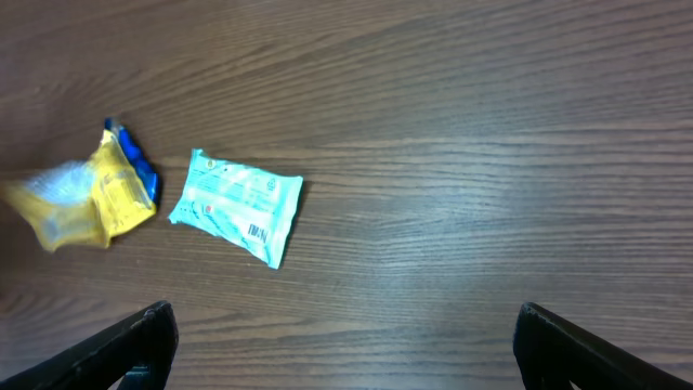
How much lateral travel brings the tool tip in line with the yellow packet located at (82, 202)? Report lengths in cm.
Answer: Left by 30.5 cm.
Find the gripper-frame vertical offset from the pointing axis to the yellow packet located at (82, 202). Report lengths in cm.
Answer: Down by 10.6 cm.
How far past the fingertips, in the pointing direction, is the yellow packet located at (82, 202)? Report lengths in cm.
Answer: 29.0 cm.
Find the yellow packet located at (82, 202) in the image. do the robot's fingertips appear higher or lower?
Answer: Lower.
